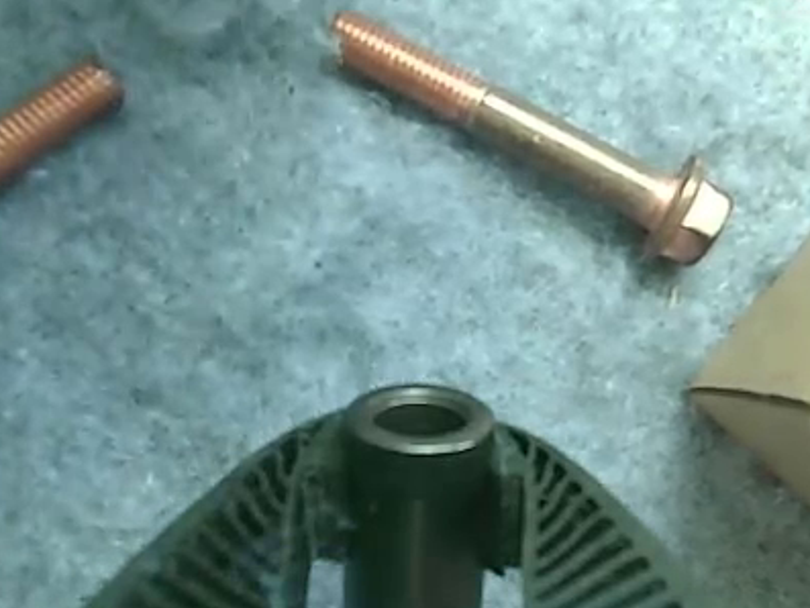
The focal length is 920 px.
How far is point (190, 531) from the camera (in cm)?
9.8
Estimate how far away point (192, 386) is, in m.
0.154
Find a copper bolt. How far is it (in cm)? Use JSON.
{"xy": [680, 211], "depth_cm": 15.2}
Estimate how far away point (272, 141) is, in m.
0.159
